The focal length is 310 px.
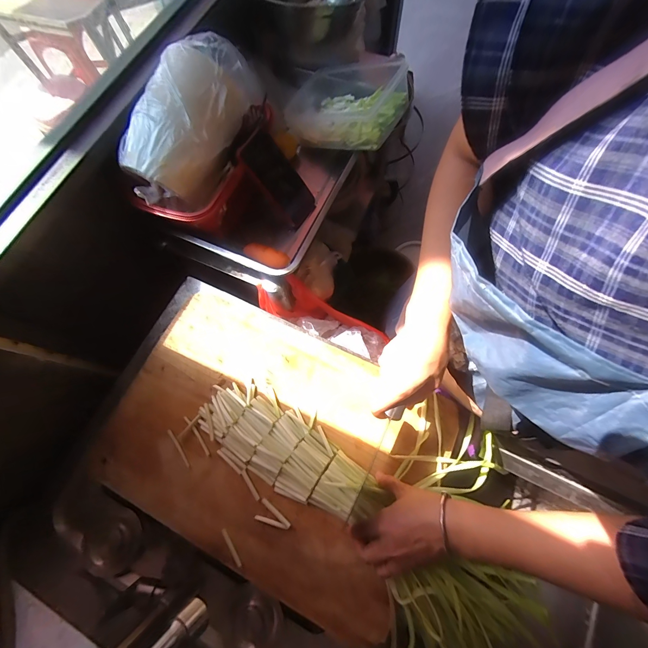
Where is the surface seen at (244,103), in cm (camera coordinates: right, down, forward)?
(-12.9, -35.5, 49.5)

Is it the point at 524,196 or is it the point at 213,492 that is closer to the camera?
the point at 524,196

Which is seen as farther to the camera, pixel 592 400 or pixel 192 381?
pixel 192 381

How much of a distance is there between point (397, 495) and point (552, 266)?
32.0cm

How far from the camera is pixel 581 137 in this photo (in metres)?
0.170

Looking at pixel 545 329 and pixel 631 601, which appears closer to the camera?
pixel 545 329

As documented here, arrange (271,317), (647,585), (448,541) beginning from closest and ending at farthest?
(647,585) → (448,541) → (271,317)

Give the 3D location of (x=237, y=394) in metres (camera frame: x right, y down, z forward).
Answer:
(-0.133, 0.109, 0.474)

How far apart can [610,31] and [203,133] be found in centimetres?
46.8

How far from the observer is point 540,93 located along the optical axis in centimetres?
17.8

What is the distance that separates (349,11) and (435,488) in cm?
85.3

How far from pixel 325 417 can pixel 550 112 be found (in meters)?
0.410

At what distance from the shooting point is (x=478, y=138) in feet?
0.711

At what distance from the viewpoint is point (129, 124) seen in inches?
17.48

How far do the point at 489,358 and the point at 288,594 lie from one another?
1.330ft

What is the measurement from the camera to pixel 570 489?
1.478 feet

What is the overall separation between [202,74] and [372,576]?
2.419 feet

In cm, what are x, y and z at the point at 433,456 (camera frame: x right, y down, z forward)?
(15.3, 18.5, 42.7)

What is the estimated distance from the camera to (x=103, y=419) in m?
0.494

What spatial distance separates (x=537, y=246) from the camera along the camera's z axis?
19.8cm

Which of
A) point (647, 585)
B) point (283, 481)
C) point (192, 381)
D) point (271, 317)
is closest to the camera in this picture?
point (647, 585)

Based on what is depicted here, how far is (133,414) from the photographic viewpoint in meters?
0.487

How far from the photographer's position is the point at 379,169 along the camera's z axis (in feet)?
3.404
